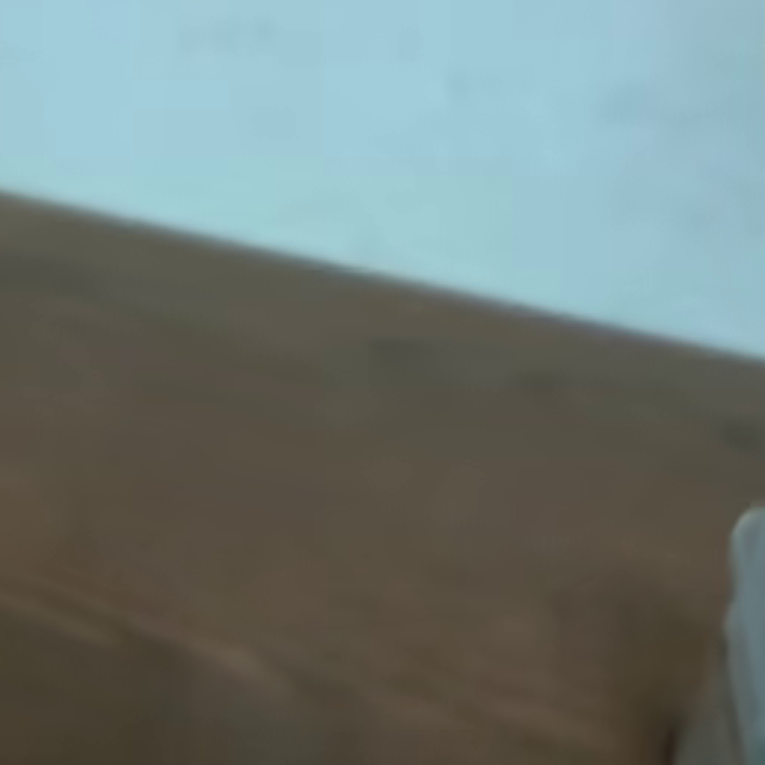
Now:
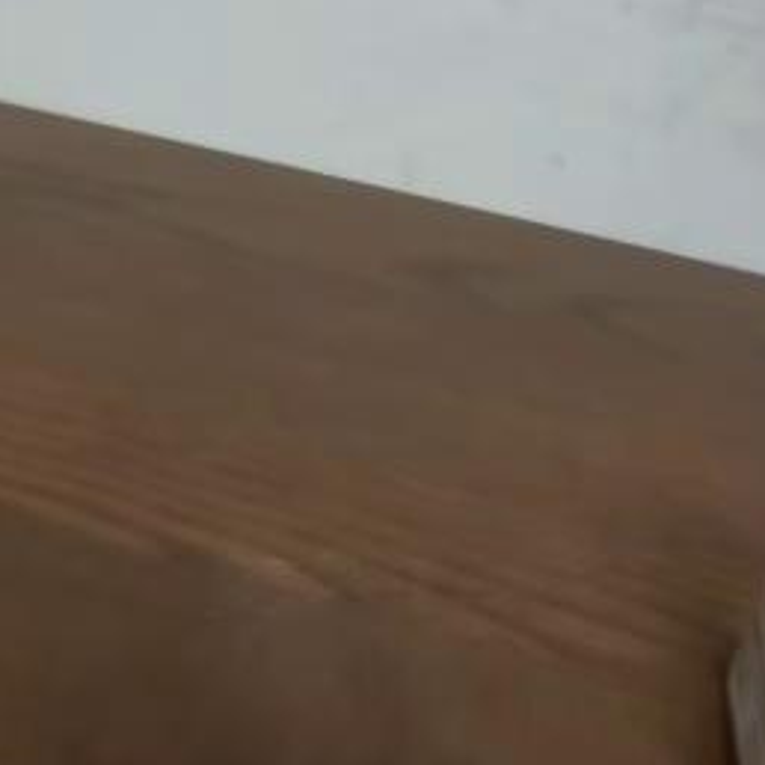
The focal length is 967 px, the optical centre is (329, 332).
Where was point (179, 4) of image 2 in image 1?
[150, 96]
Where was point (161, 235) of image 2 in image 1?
[132, 322]
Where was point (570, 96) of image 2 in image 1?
[525, 183]
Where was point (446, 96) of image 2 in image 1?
[407, 183]
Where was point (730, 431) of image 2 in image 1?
[679, 509]
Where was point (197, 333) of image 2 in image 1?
[165, 421]
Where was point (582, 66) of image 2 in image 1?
[535, 156]
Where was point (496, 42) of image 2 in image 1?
[453, 133]
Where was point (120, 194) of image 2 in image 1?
[92, 280]
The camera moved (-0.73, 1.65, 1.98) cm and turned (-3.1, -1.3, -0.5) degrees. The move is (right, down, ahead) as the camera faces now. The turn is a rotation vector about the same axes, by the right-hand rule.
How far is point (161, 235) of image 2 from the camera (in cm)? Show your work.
In image 1: (132, 322)
Lens distortion: small
Without the rotation = (132, 322) rotated by (3.1, 1.3, 0.5) degrees = (155, 268)
Parallax in y = 268 − 235 = 33 px
Pixels from centre = 268 − 332 = -64 px
Depth = (focal length × move down − pixels from centre × move ahead) ÷ parallax = (967 × 1.65 − (-64) × 1.98) ÷ 33 = (1595.55 − (-126.72)) ÷ 33 = 1722.27 ÷ 33 = 52.2 cm
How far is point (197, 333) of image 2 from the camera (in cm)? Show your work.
In image 1: (165, 421)
Lens distortion: small
Without the rotation = (165, 421) rotated by (3.1, 1.3, 0.5) degrees = (187, 367)
Parallax in y = 367 − 333 = 34 px
Pixels from centre = 367 − 332 = 35 px
Depth = (focal length × move down − pixels from centre × move ahead) ÷ parallax = (967 × 1.65 − 35 × 1.98) ÷ 34 = (1595.55 − 69.3) ÷ 34 = 1526.25 ÷ 34 = 44.9 cm
